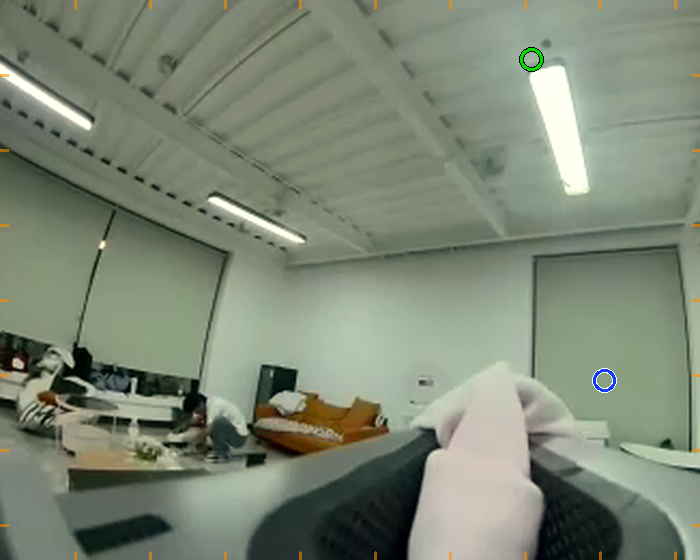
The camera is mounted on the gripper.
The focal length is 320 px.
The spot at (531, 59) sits 1.40 m from the camera.
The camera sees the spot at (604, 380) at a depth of 2.33 m.
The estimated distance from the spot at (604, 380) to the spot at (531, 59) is 2.83 m.
